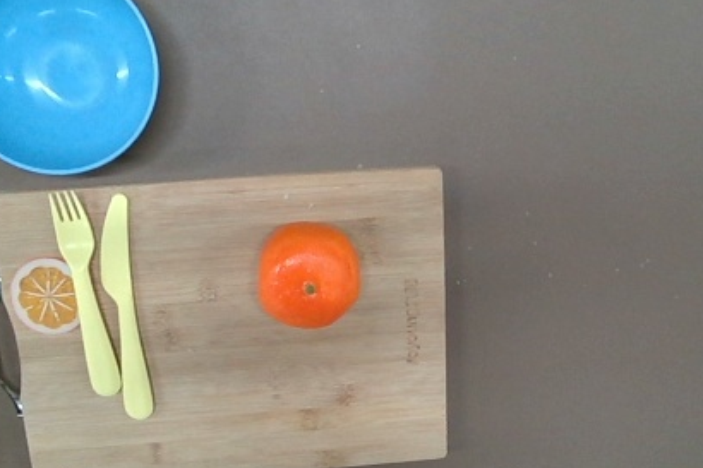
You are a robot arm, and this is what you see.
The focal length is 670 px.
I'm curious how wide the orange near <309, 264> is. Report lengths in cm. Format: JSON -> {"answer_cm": 6.8}
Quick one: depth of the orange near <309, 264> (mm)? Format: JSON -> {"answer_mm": 439}
